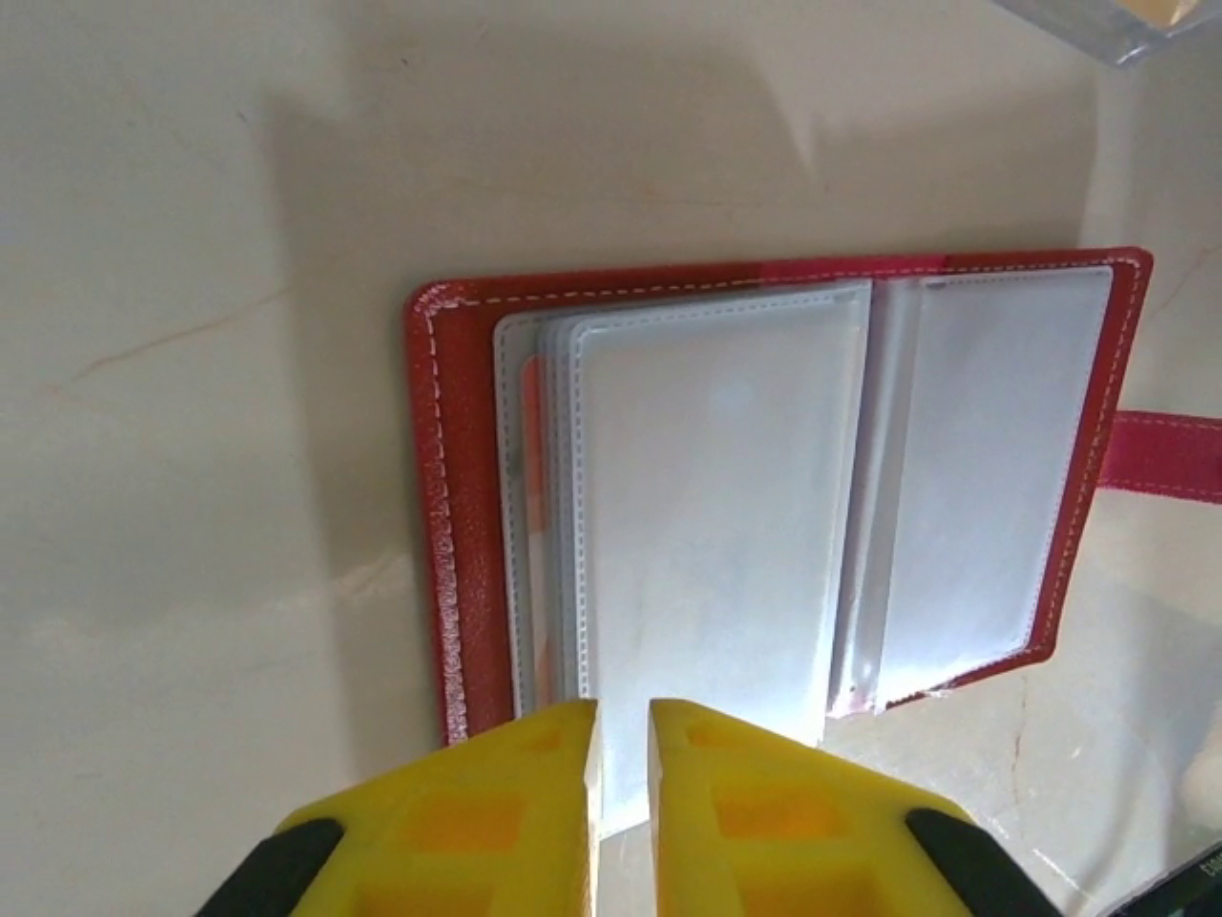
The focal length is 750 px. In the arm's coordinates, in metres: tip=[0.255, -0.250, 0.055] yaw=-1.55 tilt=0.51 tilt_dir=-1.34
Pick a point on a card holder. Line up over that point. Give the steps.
Card holder: pixel (443, 574)
Going straight down, the gripper lands at: (533, 626)
Gap right in the picture ~ -0.012 m
Gap up in the picture ~ 0.011 m
Picture right, in the arm's axes = (cos(yaw), sin(yaw)) = (cos(-1.55), sin(-1.55)) = (0.021, -1.000)
Picture up, in the arm's axes = (-sin(yaw), cos(yaw)) = (1.000, 0.021)
Move = gap right * picture right + gap up * picture up = -0.012 * (0.021, -1.000) + 0.011 * (1.000, 0.021) = (0.011, 0.012) m
Target = tip + move = (0.255, -0.250) + (0.011, 0.012) = (0.266, -0.238) m
Length of the move = sqrt(0.011**2 + 0.012**2) = 0.016 m
Lined up already (within 0.02 m)? 0.016 < 0.02, so yes
